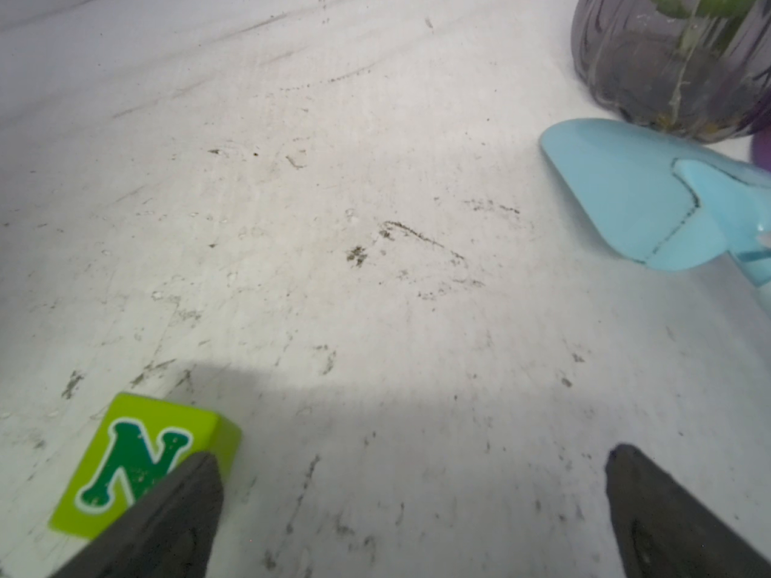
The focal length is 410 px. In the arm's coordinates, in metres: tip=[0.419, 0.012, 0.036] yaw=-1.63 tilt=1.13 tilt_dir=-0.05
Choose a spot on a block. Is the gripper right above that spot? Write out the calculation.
Block: pixel (150, 432)
Going straight down, the gripper lands at: (410, 487)
Gap right in the picture ≈ -0.065 m
Gap up in the picture ≈ 0.008 m
Picture right, in the arm's axes = (cos(yaw), sin(yaw)) = (cos(-1.63), sin(-1.63)) = (-0.059, -0.998)
Picture up, in the arm's axes = (-sin(yaw), cos(yaw)) = (0.998, -0.059)
Move = gap right · picture right + gap up · picture up = -0.065 · (-0.059, -0.998) + 0.008 · (0.998, -0.059) = (0.012, 0.064) m
New position = tip + move = (0.419, 0.012) + (0.012, 0.064) = (0.431, 0.076) m
Distance to move = √(0.012² + 0.064²) = 0.065 m
Lined up (within 0.02 m)? 0.065 ≥ 0.02, so no
